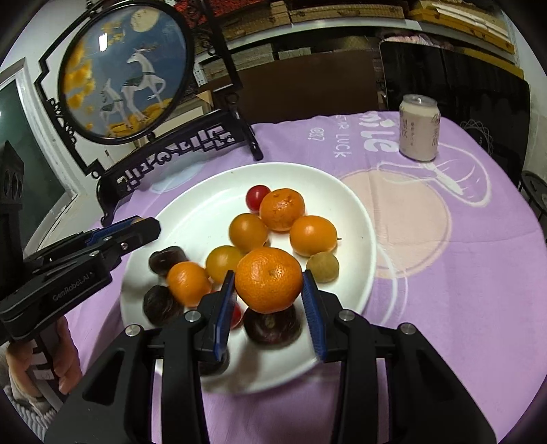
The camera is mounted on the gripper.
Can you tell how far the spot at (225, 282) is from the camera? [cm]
Maybe 10.5 centimetres.
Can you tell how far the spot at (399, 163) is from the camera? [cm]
Maybe 25.1 centimetres.
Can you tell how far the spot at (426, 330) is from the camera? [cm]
Maybe 10.9 centimetres.
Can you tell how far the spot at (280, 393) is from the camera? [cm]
Maybe 11.4 centimetres.
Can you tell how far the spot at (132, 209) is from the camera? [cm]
Maybe 36.6 centimetres.
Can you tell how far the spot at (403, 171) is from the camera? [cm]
Maybe 23.5 centimetres.
